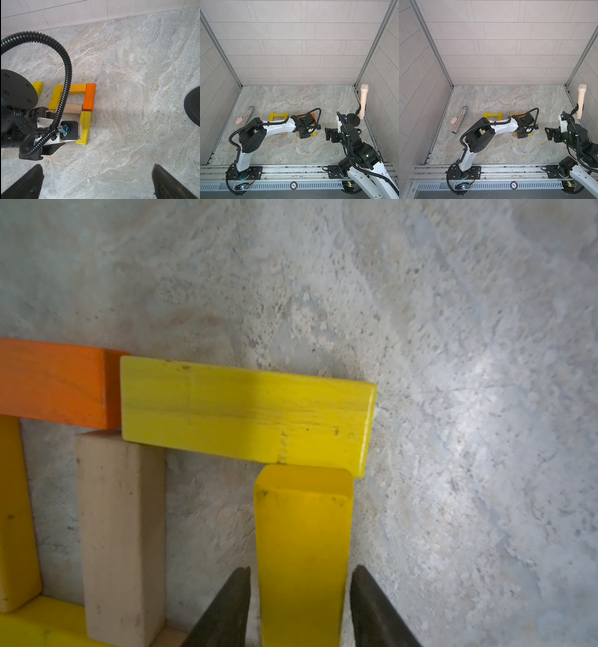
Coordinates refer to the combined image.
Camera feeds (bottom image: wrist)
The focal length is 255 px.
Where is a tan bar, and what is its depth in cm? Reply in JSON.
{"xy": [123, 534], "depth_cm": 9.8}
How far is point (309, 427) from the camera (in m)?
0.080
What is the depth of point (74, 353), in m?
0.089
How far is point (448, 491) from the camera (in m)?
0.093
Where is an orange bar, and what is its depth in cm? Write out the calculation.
Location: (25, 384)
Opposite edges: (29, 418), (37, 342)
Span in pixels = √((37 − 29)² + (418 − 342)²) = 76 px
Real span ≈ 2.7 cm
Depth = focal length × real span ÷ span in pixels = 255 × 2.7 ÷ 76 = 9.1 cm
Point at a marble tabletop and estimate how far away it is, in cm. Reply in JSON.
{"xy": [501, 427], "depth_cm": 8.7}
